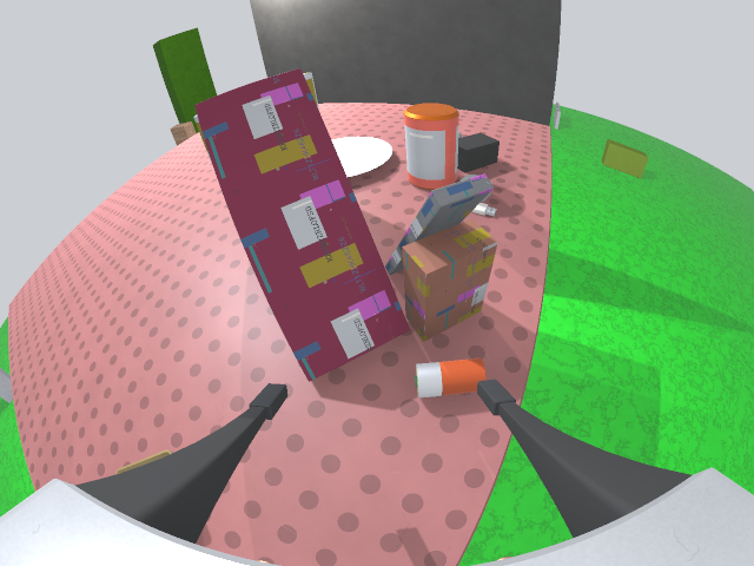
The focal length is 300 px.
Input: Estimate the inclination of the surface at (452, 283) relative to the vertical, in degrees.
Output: 0
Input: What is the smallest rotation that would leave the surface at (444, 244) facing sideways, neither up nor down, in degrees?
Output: 90
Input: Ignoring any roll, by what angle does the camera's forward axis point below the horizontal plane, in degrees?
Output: 48
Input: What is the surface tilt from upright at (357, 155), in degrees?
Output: 88
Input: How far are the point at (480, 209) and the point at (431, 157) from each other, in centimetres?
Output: 9.2
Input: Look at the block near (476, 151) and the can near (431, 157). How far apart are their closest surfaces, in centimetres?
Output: 1.8
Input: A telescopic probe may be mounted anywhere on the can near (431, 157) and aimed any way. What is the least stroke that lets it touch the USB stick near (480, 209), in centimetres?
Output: 5.1
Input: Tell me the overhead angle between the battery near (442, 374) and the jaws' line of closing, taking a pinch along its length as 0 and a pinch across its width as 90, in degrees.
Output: 0
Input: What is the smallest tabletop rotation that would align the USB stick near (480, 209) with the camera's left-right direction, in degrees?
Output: 31
